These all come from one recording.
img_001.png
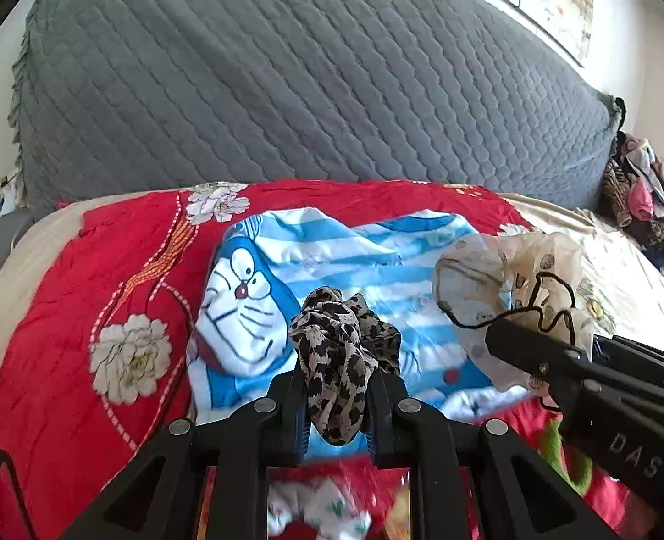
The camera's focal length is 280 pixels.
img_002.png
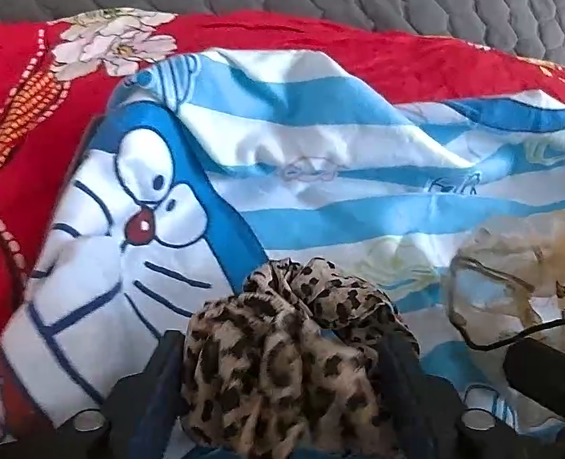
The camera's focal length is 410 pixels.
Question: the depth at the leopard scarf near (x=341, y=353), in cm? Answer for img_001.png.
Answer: The camera sees the leopard scarf near (x=341, y=353) at a depth of 9.5cm.

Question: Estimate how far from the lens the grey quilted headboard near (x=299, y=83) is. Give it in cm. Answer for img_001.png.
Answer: From where the picture was taken, the grey quilted headboard near (x=299, y=83) is about 44.1cm away.

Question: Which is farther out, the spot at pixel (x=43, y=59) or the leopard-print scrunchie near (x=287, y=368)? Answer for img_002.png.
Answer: Between the spot at pixel (x=43, y=59) and the leopard-print scrunchie near (x=287, y=368), the more distant from the lens is the spot at pixel (x=43, y=59).

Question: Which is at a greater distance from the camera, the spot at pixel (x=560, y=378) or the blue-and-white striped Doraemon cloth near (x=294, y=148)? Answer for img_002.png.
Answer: Of the spot at pixel (x=560, y=378) and the blue-and-white striped Doraemon cloth near (x=294, y=148), the one sitting further away is the blue-and-white striped Doraemon cloth near (x=294, y=148).

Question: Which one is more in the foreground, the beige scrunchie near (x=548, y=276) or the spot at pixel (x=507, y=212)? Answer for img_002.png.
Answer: Depth-wise, of the beige scrunchie near (x=548, y=276) and the spot at pixel (x=507, y=212), the nearer is the beige scrunchie near (x=548, y=276).

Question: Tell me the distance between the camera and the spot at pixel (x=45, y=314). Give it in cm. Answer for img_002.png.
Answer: Measured from the camera, the spot at pixel (x=45, y=314) is 9.4cm away.

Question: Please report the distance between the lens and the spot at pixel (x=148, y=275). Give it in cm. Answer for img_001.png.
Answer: Seen from the camera, the spot at pixel (x=148, y=275) lies at a depth of 26.7cm.

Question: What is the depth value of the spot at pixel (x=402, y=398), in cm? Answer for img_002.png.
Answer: Looking through the camera, the spot at pixel (x=402, y=398) is about 8.8cm away.

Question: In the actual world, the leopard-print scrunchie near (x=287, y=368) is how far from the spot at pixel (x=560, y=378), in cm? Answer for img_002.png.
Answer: The direct distance between the leopard-print scrunchie near (x=287, y=368) and the spot at pixel (x=560, y=378) works out to 8.9cm.

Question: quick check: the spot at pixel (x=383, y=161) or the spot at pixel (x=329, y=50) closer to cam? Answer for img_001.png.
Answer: Comparing the spot at pixel (x=383, y=161) and the spot at pixel (x=329, y=50), the smaller distance from the camera belongs to the spot at pixel (x=329, y=50).

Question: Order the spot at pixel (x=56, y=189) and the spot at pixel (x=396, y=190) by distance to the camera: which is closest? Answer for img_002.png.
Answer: Depth-wise, of the spot at pixel (x=56, y=189) and the spot at pixel (x=396, y=190), the nearer is the spot at pixel (x=56, y=189).

